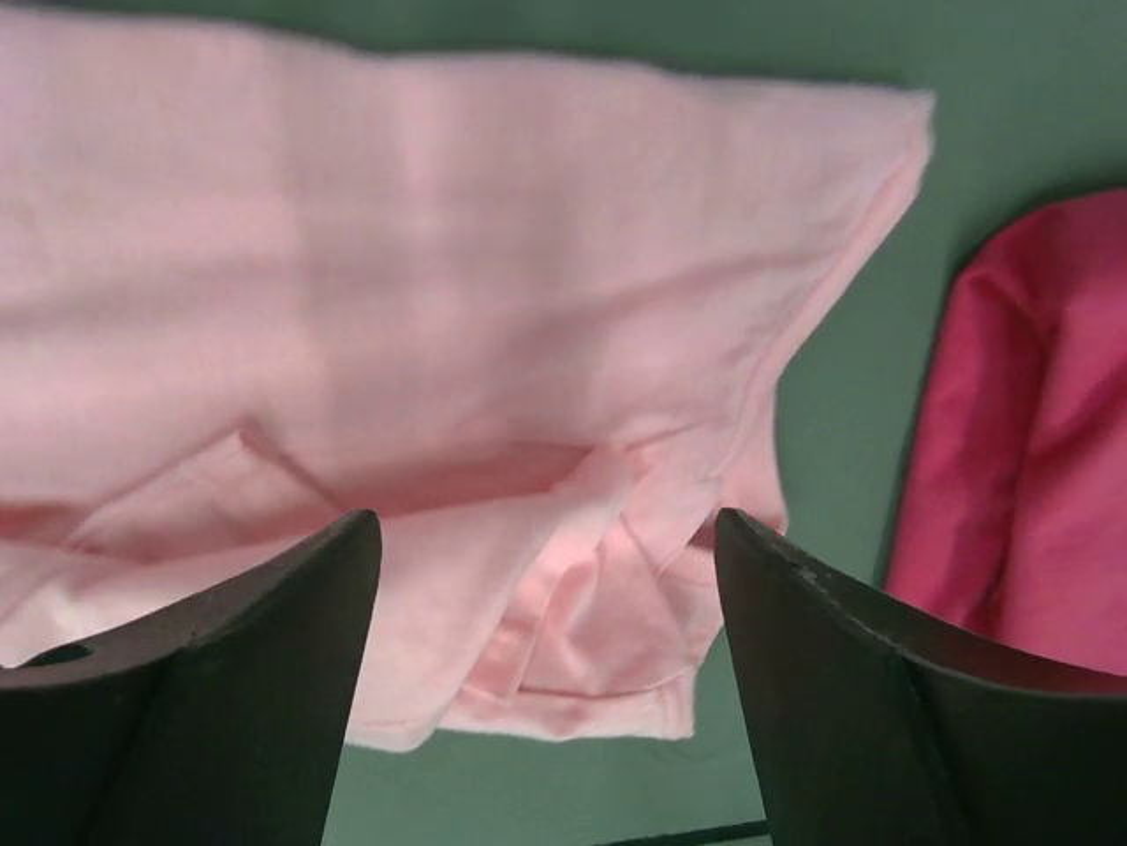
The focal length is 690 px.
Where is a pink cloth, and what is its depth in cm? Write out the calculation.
Position in the image: (495, 304)
Endpoints: (402, 747), (466, 58)
Size in pixels = sqrt((466 - 402)^2 + (747 - 58)^2) = 692 px
Actual size: about 18.8 cm
Depth = focal length * actual size / size in pixels = 690 * 18.8 / 692 = 18.7 cm
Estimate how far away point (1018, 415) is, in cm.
22.1
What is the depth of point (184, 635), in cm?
8.0
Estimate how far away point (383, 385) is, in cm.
19.4
